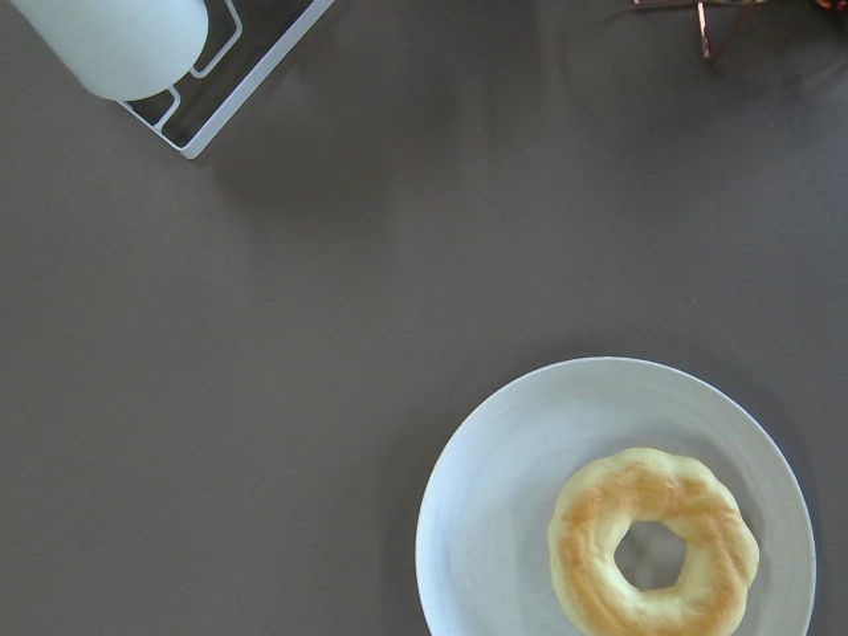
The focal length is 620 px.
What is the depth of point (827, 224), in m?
0.338
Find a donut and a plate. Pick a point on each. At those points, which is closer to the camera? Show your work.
Donut: at (631, 486), depth ≈ 29.8 cm
Plate: at (575, 411), depth ≈ 32.8 cm
Depths: 29.8 < 32.8
Closer to the camera: donut
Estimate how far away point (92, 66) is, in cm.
28.1
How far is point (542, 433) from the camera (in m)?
0.329
